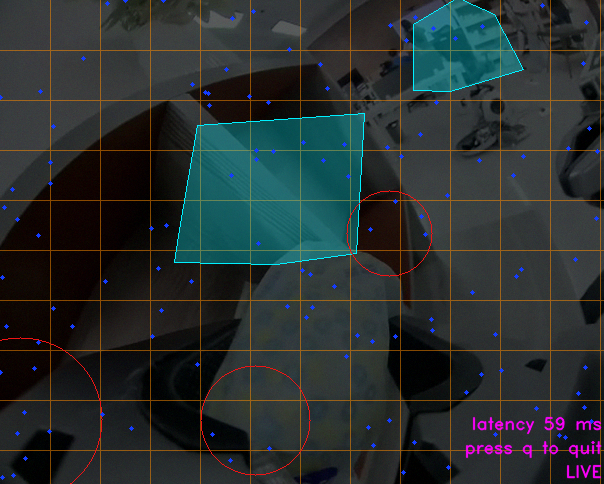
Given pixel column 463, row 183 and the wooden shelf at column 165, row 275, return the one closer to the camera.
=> wooden shelf at column 165, row 275
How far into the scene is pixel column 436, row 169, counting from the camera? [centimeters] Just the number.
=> 151
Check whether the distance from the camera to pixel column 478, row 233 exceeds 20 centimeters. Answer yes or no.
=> Yes
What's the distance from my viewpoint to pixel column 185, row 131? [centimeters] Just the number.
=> 7
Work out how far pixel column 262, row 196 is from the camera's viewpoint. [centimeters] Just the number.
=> 9
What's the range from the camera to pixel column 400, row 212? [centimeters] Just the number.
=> 28
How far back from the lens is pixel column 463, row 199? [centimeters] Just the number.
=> 112
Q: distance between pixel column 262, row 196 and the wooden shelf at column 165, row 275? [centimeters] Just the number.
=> 14
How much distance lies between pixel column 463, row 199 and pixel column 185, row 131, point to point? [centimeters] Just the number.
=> 174
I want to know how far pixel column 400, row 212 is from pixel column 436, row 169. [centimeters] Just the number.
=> 188
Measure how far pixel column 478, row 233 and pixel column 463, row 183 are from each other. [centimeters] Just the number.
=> 130
